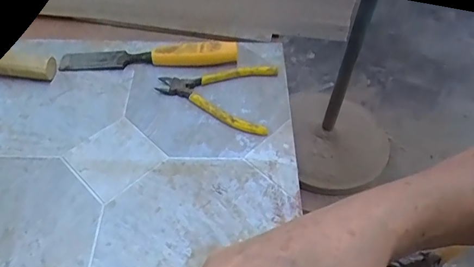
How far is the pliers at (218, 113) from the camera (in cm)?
50.1
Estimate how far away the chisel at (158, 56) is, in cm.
52.3
